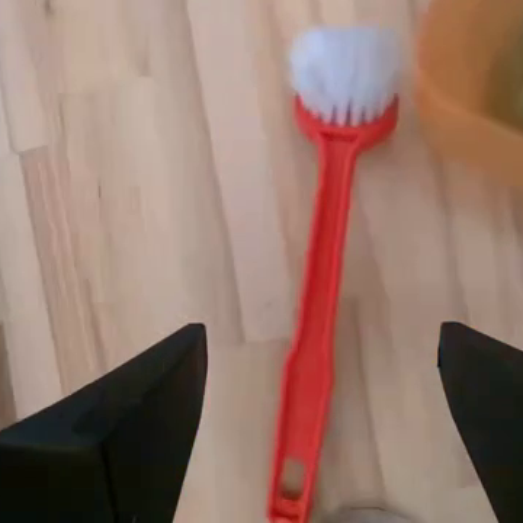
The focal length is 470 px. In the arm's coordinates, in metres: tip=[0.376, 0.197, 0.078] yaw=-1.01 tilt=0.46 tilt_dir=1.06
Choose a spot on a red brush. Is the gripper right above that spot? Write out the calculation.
Red brush: at (317, 291)
Where the gripper would land: (358, 323)
Offset right in the picture ≈ -0.014 m
Offset up in the picture ≈ 0.013 m
Picture right, in the arm's axes = (cos(yaw), sin(yaw)) = (cos(-1.01), sin(-1.01)) = (0.532, -0.847)
Picture up, in the arm's axes = (-sin(yaw), cos(yaw)) = (0.847, 0.532)
Move = offset right × picture right + offset up × picture up = -0.014 × (0.532, -0.847) + 0.013 × (0.847, 0.532) = (0.004, 0.019) m
New position = tip + move = (0.376, 0.197) + (0.004, 0.019) = (0.380, 0.216) m
Distance to move = √(0.004² + 0.019²) = 0.019 m
Lined up (within 0.02 m)? 0.019 < 0.02, so yes
